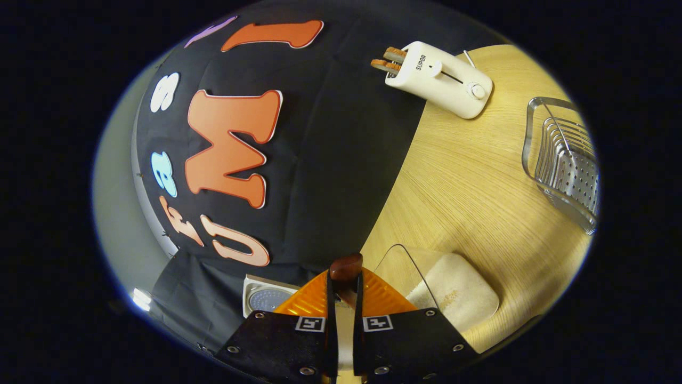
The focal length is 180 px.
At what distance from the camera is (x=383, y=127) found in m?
0.43

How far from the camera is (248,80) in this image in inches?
11.68

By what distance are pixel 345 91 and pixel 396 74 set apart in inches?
5.90

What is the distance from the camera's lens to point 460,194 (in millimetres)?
251

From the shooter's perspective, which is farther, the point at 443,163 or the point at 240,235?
the point at 240,235

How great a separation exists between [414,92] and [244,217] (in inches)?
24.39

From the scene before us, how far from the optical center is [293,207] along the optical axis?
0.52 meters

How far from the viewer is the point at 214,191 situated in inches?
17.93

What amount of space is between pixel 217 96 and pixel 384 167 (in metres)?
0.56

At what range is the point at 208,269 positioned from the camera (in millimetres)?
818

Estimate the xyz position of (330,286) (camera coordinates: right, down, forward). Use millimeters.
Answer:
(-9, 74, 107)

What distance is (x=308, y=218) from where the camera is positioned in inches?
21.48

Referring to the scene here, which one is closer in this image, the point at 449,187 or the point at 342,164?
the point at 449,187

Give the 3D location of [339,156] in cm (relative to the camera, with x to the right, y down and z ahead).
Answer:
(-1.1, -12.0, 45.4)

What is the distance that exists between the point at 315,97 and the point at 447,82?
0.31 meters

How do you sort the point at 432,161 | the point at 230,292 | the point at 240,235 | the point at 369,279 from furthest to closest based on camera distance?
the point at 230,292
the point at 240,235
the point at 432,161
the point at 369,279

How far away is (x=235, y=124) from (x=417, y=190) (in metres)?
0.52

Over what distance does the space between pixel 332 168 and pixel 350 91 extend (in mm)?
246

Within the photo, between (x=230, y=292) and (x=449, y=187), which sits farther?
(x=230, y=292)

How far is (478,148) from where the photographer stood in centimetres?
21.6

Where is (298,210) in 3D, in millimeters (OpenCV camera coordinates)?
(-142, 53, 523)

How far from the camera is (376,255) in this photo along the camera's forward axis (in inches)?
20.76

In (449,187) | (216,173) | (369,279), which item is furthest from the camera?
(216,173)
